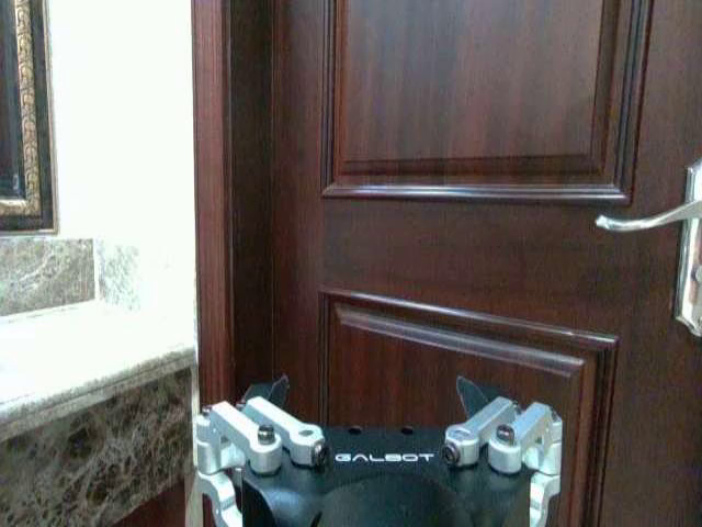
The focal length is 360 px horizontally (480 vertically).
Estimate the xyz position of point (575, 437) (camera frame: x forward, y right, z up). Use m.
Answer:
(0.442, 0.272, -0.159)

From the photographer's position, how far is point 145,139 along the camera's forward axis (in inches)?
27.63

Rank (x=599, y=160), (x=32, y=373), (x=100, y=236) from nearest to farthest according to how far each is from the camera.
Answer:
(x=599, y=160)
(x=32, y=373)
(x=100, y=236)

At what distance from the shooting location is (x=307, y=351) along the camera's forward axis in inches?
25.35

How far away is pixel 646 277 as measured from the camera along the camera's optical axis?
1.303ft

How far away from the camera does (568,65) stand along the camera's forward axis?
1.389 ft

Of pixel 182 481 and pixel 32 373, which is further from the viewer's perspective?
pixel 182 481

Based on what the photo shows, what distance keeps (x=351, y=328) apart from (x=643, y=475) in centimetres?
39.8

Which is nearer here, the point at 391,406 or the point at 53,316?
the point at 391,406

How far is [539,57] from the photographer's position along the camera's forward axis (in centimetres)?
43.9

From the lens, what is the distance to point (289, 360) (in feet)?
2.190

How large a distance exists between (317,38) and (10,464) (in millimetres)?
608

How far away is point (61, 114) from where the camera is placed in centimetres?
72.9

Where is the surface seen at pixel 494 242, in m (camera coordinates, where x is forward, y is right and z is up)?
(0.476, 0.184, 0.025)

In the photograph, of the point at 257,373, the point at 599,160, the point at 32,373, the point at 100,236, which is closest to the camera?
the point at 599,160

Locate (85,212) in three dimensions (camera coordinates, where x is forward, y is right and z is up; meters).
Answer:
(0.771, -0.591, 0.089)

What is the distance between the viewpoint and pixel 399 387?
558mm

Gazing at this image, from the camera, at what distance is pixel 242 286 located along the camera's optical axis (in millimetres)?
615

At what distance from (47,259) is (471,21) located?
84.0cm

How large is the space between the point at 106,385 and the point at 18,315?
1.131 ft

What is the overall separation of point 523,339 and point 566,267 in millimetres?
86

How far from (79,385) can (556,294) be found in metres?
0.626

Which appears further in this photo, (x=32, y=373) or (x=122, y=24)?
(x=122, y=24)
